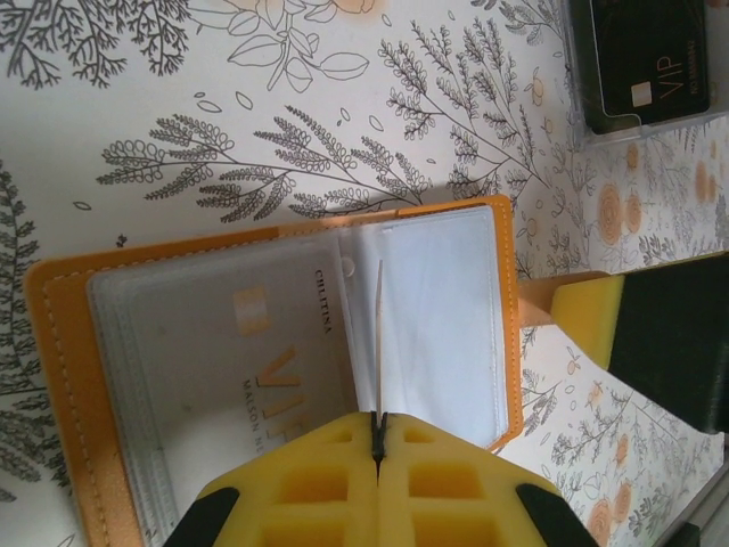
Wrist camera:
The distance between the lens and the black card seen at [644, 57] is 0.222 meters.
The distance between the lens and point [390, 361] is 0.140 meters.
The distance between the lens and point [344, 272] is 0.130 meters.
